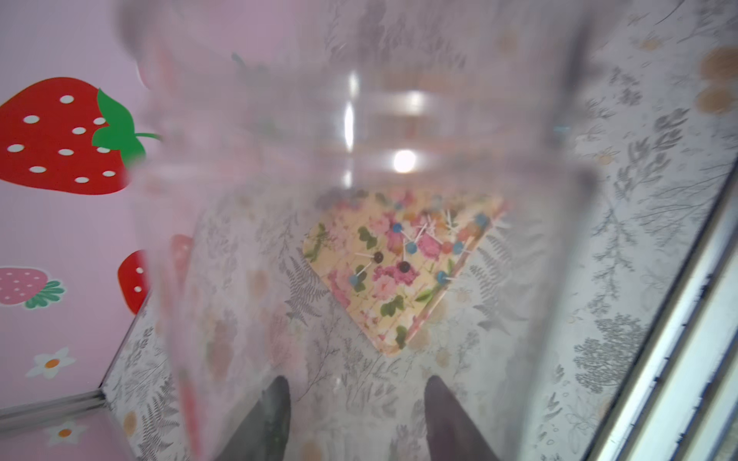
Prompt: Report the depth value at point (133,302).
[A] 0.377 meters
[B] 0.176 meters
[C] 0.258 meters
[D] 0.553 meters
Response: [D]

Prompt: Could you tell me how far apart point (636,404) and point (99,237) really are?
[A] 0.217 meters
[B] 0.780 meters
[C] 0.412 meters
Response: [B]

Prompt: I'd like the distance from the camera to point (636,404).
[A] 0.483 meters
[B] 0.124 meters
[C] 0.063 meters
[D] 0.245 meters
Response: [D]

